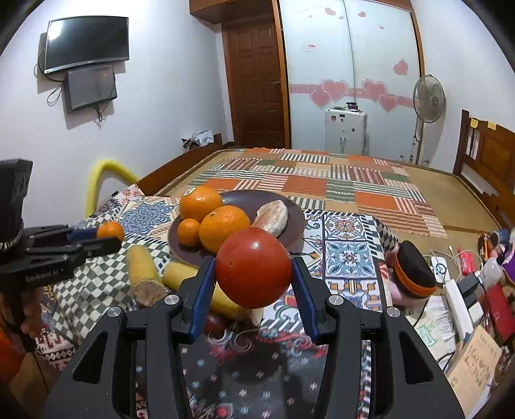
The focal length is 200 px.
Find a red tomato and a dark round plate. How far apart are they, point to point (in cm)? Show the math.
Red tomato: pixel (253, 265), depth ~ 10.2 cm
Dark round plate: pixel (249, 201), depth ~ 34.7 cm
Offset across the image ~ 4.9 cm
Depth offset = 34.7 - 10.2 = 24.5 cm
Distance = sqrt(offset across the image**2 + depth offset**2) = sqrt(4.9**2 + 24.5**2) = 25.0 cm
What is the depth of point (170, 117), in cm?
166.7
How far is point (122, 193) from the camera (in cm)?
70.5
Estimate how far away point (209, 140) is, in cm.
194.6
